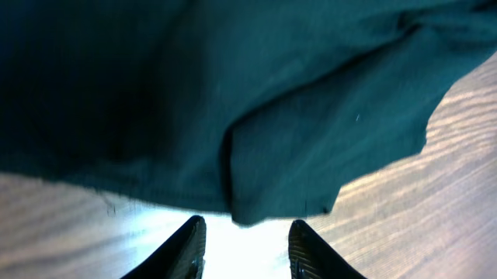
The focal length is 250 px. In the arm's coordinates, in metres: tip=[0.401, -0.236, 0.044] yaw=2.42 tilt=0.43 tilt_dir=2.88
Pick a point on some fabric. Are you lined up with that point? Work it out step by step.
Fabric: at (221, 105)
Spot straight below the gripper: (217, 182)
Offset right in the picture ≈ 0.002 m
Offset up in the picture ≈ 0.042 m
Picture right, in the arm's axes = (cos(yaw), sin(yaw)) = (cos(2.42), sin(2.42)) = (-0.751, 0.661)
Picture up, in the arm's axes = (-sin(yaw), cos(yaw)) = (-0.661, -0.751)
Move = offset right × picture right + offset up × picture up = 0.002 × (-0.751, 0.661) + 0.042 × (-0.661, -0.751) = (-0.029, -0.030) m
New position = tip + move = (0.401, -0.236) + (-0.029, -0.030) = (0.372, -0.266) m
Length of the move = √((-0.029)² + (-0.030)²) = 0.042 m
Lined up (within 0.02 m)? 0.042 ≥ 0.02, so no
